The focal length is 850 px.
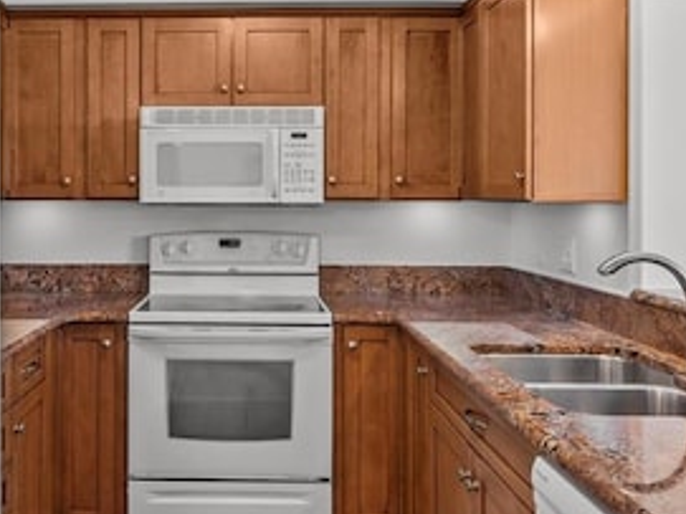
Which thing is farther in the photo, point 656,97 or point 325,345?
point 325,345

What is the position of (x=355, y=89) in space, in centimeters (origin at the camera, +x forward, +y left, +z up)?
(380, -5, 74)

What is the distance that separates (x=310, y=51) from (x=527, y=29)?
44.2 inches

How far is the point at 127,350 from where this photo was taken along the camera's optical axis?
11.1 ft

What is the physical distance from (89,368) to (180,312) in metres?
0.43

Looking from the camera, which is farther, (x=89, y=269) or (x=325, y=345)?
(x=89, y=269)

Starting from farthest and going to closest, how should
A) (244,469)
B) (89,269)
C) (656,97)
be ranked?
(89,269) → (244,469) → (656,97)

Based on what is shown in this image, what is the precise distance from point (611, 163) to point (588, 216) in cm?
33

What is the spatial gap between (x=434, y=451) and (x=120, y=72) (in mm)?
2070

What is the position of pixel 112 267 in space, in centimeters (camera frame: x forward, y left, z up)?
(402, 111, -5)

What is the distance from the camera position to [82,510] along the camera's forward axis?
3.42 metres

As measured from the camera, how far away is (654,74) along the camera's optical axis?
2861 mm

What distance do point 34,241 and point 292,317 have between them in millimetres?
1455

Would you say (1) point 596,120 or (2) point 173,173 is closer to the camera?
(1) point 596,120

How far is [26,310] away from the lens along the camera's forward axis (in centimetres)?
350

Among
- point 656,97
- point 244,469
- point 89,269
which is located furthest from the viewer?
point 89,269

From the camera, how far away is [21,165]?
144 inches

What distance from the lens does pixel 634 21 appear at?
290 cm

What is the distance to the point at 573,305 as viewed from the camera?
337 cm

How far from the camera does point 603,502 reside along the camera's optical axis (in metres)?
1.50

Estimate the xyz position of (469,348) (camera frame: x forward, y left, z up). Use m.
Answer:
(2.76, -0.38, -0.28)

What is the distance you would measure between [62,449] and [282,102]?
5.71 feet

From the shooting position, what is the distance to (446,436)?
9.15ft
